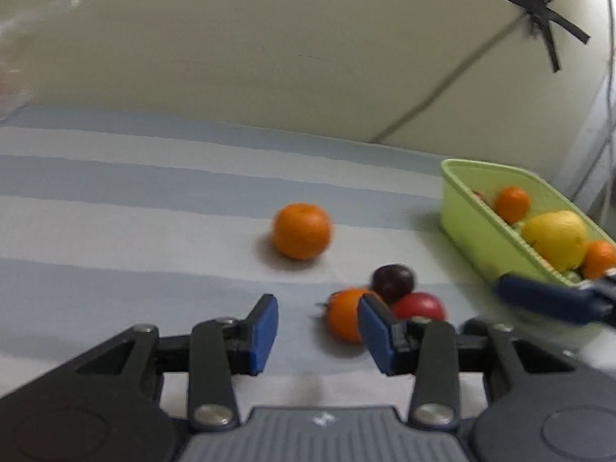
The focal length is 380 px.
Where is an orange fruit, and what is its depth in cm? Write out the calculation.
Pixel: (301, 227)
Edges: (273, 228), (331, 234)
Size in the image = √((331 − 273)² + (234 − 228)²) = 58 px
True size ≈ 3.6 cm
Depth = focal length × true size ÷ size in the image = 380 × 3.6 ÷ 58 = 23.6 cm
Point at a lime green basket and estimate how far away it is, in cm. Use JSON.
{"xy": [494, 248], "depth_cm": 25.6}
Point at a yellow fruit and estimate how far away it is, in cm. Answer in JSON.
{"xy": [558, 236], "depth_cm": 26.3}
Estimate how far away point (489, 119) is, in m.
0.51
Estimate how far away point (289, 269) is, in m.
0.23
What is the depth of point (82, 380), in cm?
6.1
